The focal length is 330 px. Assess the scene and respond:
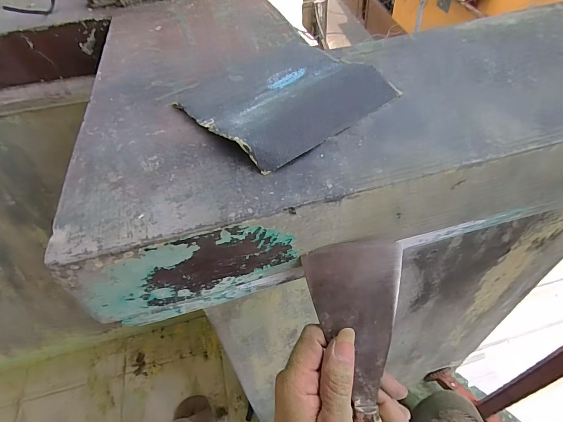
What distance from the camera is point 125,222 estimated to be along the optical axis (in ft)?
0.625

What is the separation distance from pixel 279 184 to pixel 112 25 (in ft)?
1.291

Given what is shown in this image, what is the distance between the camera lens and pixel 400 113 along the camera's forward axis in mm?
250

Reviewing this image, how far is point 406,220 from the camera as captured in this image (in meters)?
0.235

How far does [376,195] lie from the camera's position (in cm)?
20.6

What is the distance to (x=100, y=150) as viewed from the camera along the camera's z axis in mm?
237

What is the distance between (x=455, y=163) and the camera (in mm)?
207

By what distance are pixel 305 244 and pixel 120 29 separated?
0.391m

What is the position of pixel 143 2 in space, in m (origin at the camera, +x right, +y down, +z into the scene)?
(-0.207, -0.312, 0.491)

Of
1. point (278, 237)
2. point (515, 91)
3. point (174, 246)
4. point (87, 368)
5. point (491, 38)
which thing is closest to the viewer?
point (174, 246)

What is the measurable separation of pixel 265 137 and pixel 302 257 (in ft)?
0.284

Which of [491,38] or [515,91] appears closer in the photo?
[515,91]

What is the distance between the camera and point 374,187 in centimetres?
20.0

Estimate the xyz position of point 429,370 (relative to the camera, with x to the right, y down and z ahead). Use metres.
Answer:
(0.356, 0.383, 0.788)

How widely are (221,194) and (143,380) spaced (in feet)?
3.417

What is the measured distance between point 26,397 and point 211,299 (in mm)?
1144

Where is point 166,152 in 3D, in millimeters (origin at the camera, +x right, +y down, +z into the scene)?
(-82, -42, 233)

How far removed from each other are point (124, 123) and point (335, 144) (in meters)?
0.169

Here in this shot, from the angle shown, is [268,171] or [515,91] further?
[515,91]

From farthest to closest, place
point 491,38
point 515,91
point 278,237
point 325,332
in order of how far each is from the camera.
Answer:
point 491,38, point 515,91, point 325,332, point 278,237

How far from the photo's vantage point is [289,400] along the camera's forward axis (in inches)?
8.44

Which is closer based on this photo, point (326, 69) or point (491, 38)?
point (326, 69)

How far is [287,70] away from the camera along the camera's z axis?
29.2cm
